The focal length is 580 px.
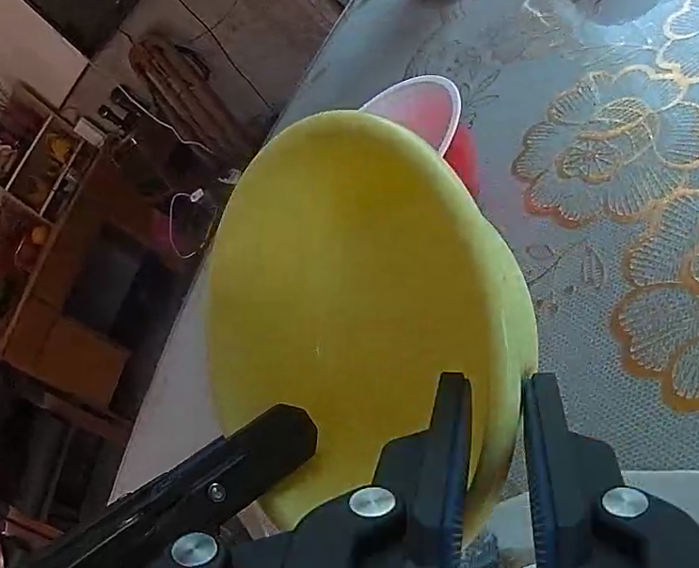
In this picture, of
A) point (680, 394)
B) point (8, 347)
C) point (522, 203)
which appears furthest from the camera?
point (8, 347)

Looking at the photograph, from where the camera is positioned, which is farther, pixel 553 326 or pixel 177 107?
pixel 177 107

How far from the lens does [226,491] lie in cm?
14.7

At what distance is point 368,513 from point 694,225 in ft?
0.623

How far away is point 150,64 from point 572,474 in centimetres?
201.9

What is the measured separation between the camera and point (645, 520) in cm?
6.9

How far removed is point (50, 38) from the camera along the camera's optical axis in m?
2.090

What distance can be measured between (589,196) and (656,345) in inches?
3.49

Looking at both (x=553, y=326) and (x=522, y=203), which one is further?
(x=522, y=203)

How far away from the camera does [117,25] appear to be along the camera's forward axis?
5.624 ft

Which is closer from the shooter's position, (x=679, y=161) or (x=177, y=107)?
(x=679, y=161)

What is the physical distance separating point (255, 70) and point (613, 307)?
1.642m

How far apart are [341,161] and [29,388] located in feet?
9.351

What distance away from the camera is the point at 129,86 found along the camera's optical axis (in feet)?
6.806

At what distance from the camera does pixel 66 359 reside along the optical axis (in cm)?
257.6

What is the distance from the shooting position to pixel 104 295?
2.935 m

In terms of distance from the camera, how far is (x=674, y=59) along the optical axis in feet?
0.818

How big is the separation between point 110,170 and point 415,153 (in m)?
2.872

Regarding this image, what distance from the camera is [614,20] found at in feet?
0.983

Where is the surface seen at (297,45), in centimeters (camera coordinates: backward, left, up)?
(-150.8, 16.7, 64.7)

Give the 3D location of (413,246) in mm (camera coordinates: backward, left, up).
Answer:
(-146, -16, 9)

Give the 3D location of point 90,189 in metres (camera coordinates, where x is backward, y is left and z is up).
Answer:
(-2.659, 1.313, 0.427)

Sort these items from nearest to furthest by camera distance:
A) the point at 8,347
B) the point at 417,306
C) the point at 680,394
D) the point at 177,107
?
1. the point at 417,306
2. the point at 680,394
3. the point at 177,107
4. the point at 8,347
